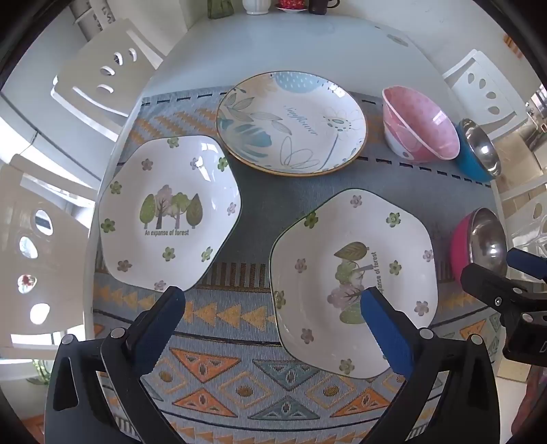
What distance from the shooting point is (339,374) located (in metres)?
0.156

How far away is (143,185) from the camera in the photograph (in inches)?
9.25

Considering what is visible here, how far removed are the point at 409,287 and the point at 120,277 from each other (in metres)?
0.319

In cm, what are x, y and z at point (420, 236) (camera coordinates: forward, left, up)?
(19.0, -16.5, -1.1)

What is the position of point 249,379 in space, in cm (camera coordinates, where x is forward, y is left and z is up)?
(18.4, 2.3, -16.4)

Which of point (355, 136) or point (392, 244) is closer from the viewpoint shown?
point (392, 244)

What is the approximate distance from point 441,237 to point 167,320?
1.035ft

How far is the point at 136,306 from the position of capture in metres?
0.205

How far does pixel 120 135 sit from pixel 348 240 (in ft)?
1.290

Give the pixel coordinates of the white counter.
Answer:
(273, 37)

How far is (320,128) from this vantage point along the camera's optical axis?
26.2cm

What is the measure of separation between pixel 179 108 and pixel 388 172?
0.330 metres

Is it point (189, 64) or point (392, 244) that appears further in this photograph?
point (189, 64)

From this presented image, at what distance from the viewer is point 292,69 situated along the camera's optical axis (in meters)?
0.301

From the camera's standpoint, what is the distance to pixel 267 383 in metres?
0.182

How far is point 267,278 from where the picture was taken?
0.704ft

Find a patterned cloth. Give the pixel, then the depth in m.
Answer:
[239,375], 0.185 m

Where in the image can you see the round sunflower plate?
(291, 123)

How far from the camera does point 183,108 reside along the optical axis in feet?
0.916

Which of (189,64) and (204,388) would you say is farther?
(189,64)
